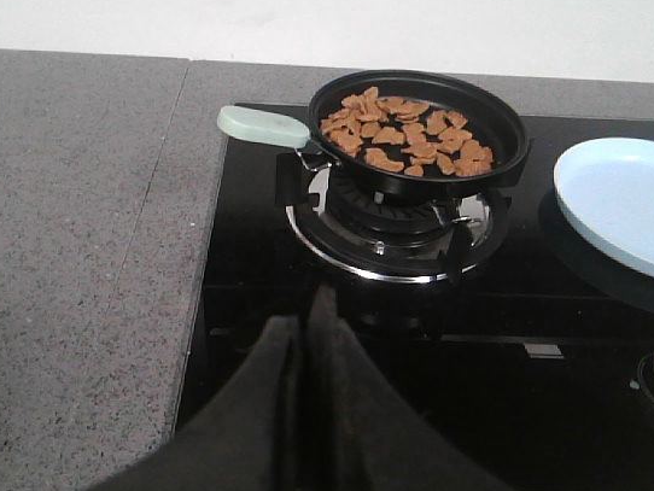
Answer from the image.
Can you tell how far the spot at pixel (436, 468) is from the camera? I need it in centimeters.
I'd say 6.9 cm.
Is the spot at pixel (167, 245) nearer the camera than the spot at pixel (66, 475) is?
no
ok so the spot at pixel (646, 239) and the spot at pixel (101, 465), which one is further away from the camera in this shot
Farther: the spot at pixel (646, 239)
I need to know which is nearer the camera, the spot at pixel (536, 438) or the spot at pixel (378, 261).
That would be the spot at pixel (536, 438).
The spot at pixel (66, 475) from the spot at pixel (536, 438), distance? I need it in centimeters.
Roughly 26.5 cm.
